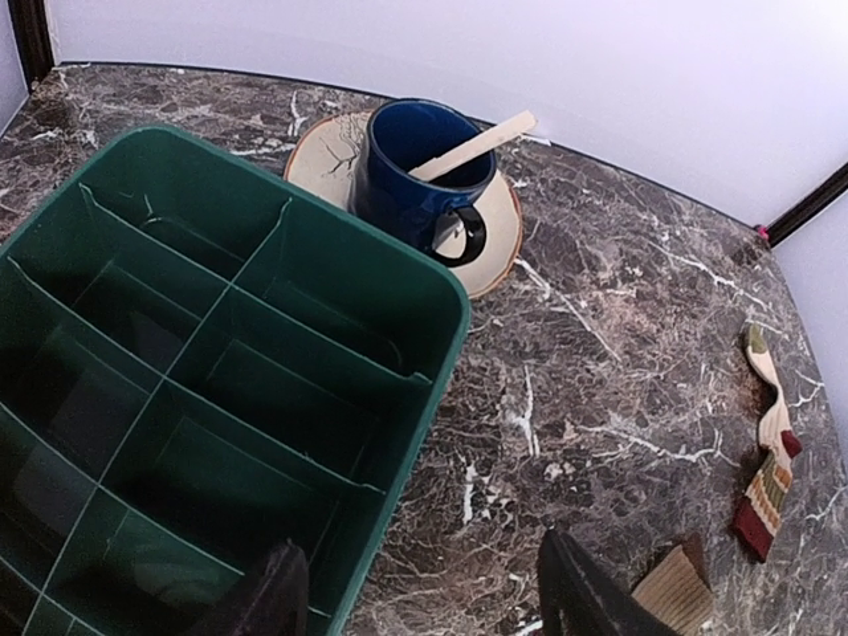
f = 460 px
Best lateral move for the gripper to clear the green tray at (x=398, y=398): right.
The cream saucer at (x=325, y=153) is the target; the vertical direction the green tray at (x=398, y=398) needs to travel in the image is up.
Sideways direction for the cream saucer at (x=325, y=153) to reach alignment with the gripper, in image terms: right.
